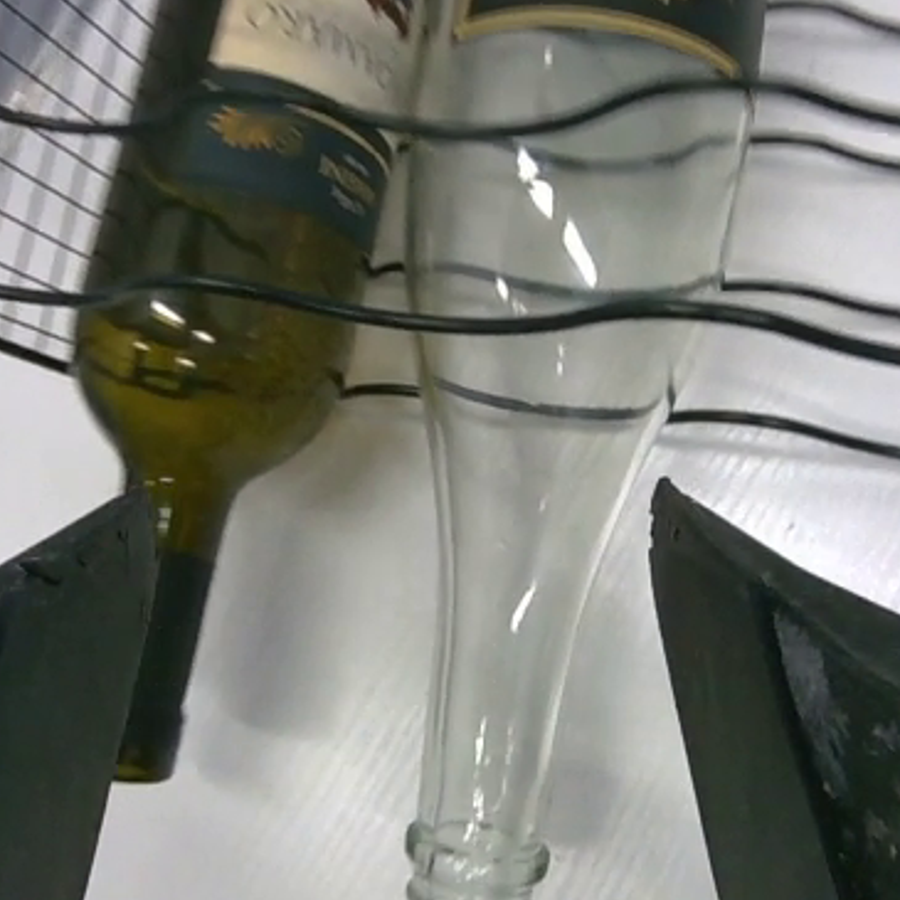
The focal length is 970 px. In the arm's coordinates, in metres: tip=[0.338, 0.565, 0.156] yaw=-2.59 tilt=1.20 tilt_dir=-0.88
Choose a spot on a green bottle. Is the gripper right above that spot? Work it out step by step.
Green bottle: at (237, 267)
Spot straight below the gripper: (532, 581)
Error right in the picture ≈ -0.065 m
Error up in the picture ≈ 0.078 m
Picture right, in the arm's axes = (cos(yaw), sin(yaw)) = (cos(-2.59), sin(-2.59)) = (-0.852, -0.524)
Picture up, in the arm's axes = (-sin(yaw), cos(yaw)) = (0.524, -0.852)
Move = error right × picture right + error up × picture up = -0.065 × (-0.852, -0.524) + 0.078 × (0.524, -0.852) = (0.096, -0.032) m
New position = tip + move = (0.338, 0.565) + (0.096, -0.032) = (0.434, 0.533) m
Length of the move = √(0.096² + (-0.032)²) = 0.101 m
Lined up (within 0.02 m)? 0.101 ≥ 0.02, so no
